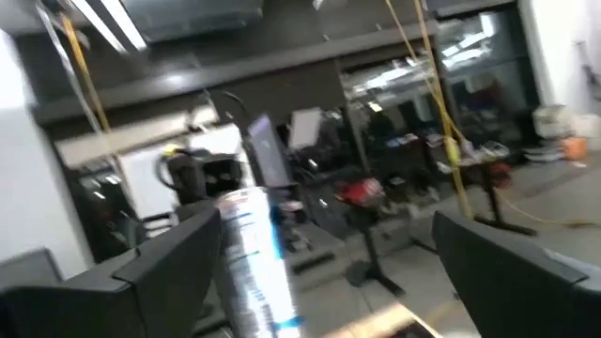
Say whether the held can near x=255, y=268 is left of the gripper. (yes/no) Yes.
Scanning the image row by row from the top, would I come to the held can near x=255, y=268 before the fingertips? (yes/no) No.
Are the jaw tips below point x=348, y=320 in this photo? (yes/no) No.
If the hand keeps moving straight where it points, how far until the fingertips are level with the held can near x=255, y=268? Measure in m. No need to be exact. The held can near x=255, y=268: 0.10 m.
